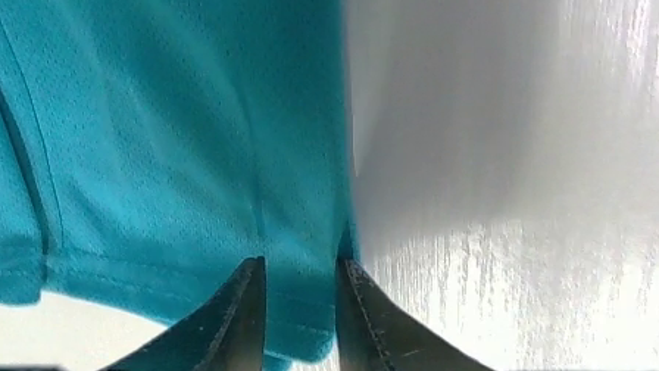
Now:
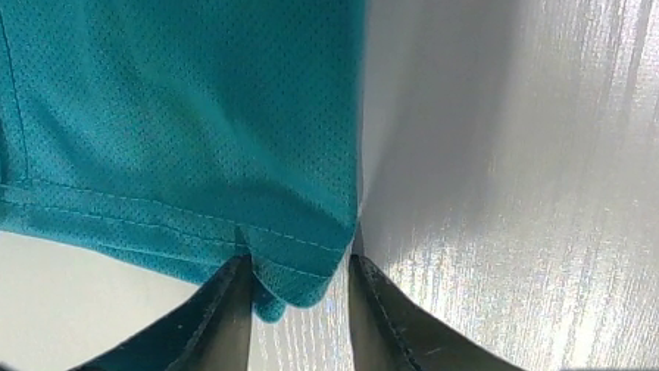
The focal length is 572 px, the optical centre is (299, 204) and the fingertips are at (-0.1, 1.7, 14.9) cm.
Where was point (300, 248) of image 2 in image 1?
[304, 307]
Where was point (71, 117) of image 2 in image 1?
[99, 196]
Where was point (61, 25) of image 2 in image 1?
[86, 122]
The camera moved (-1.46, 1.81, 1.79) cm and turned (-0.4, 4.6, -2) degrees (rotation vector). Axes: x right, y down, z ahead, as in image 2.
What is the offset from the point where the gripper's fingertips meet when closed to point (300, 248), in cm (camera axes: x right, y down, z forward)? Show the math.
In image 1: (304, 307)
Lens distortion: small
With the camera's turn undone = (304, 307) rotated by (0.4, -4.6, 2) degrees = (254, 302)
Shift in y = 302 - 248 = 54 px
Pixels from centre = 302 - 204 = 98 px
Depth = (focal length * move down - pixels from centre * move ahead) / shift = (572 * 1.81 - 98 * 1.79) / 54 = (1035.32 - 175.42) / 54 = 859.9 / 54 = 15.9 cm
Right of the camera = (x - centre x) * depth / focal length = (300 - 299) * 15.9 / 572 = 0.0 cm
Down from the camera = (y - centre y) * depth / focal length = (248 - 204) * 15.9 / 572 = 1.2 cm
From the fingertips = (right, down, depth) - fingertips = (0.0, 1.2, 15.9) - (-0.1, 1.7, 14.9) = (0.1, -0.5, 1.0) cm
If I closed now, would that point be between the fingertips? maybe
